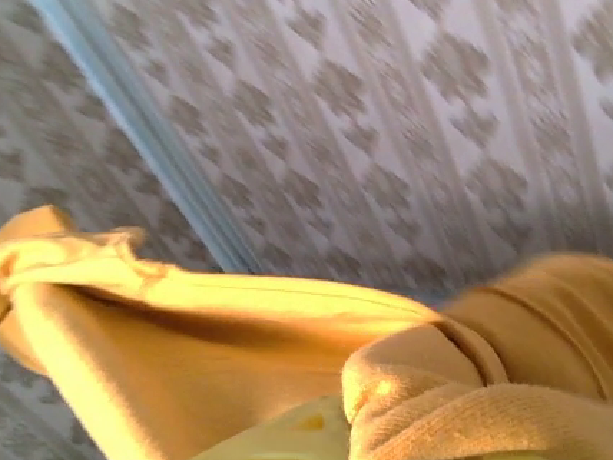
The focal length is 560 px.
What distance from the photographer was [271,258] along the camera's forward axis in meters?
0.934

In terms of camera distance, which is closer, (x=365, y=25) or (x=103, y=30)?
(x=365, y=25)

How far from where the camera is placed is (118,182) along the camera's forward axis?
2.705 ft

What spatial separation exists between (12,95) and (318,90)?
0.398m

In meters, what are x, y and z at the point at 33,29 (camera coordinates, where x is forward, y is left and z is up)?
(0.734, 0.351, 0.259)

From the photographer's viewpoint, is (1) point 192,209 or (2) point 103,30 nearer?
(2) point 103,30

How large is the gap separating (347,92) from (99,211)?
16.33 inches

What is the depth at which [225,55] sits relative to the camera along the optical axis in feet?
2.158

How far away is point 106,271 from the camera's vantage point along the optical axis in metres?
0.230

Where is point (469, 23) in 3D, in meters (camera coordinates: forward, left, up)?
(0.455, -0.137, 0.174)

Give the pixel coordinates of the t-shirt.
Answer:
(216, 324)

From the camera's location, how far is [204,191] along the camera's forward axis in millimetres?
889

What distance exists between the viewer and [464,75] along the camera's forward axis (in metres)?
0.492

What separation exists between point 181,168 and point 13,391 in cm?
37.1

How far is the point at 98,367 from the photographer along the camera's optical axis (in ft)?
0.648

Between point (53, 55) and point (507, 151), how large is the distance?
1.952 ft

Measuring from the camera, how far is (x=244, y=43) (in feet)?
2.062

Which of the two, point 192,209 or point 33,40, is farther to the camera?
point 192,209
